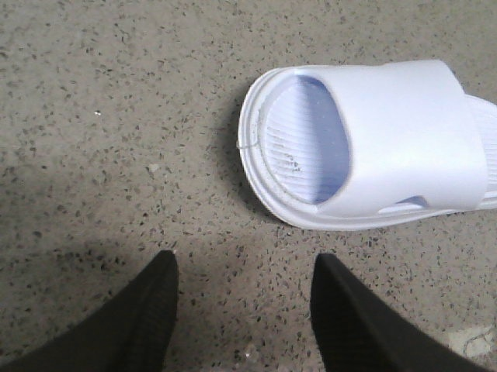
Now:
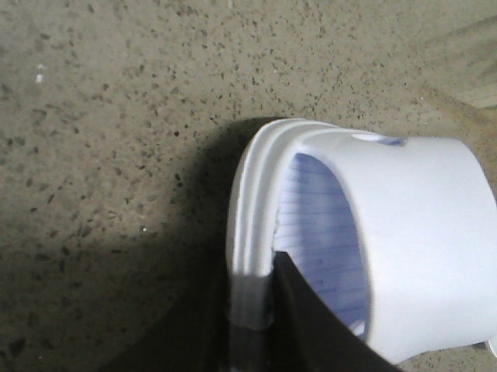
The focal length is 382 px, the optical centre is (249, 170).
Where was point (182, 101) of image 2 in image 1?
[237, 60]
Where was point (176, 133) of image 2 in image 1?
[234, 77]
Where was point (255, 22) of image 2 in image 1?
[285, 17]
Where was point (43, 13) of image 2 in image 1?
[160, 17]
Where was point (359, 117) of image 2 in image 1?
hidden
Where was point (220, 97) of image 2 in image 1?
[261, 59]
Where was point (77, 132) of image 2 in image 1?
[178, 71]
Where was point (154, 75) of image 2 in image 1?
[219, 46]
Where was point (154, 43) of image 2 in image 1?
[218, 29]
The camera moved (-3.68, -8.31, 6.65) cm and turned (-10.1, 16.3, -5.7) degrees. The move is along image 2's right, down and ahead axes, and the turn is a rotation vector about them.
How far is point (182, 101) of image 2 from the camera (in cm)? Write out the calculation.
Match in image 1: (237, 60)
Lens distortion: small
Without the rotation = (237, 60) rotated by (10.1, -16.3, 5.7) degrees = (135, -32)
Disparity in y = -32 - 101 = -133 px
Pixels from centre = -32 - 170 = -202 px
Depth = (focal length * move down - pixels from centre * move ahead) / disparity = (382 * (-8.31) - (-202) * 6.65) / (-133) = (-3174.42 - (-1343.3)) / (-133) = -1831.12 / (-133) = 13.8 cm
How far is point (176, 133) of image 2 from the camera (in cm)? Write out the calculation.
Match in image 1: (234, 77)
Lens distortion: small
Without the rotation = (234, 77) rotated by (10.1, -16.3, 5.7) degrees = (130, -13)
Disparity in y = -13 - 133 = -146 px
Pixels from centre = -13 - 170 = -183 px
Depth = (focal length * move down - pixels from centre * move ahead) / disparity = (382 * (-8.31) - (-183) * 6.65) / (-146) = (-3174.42 - (-1216.95)) / (-146) = -1957.47 / (-146) = 13.4 cm
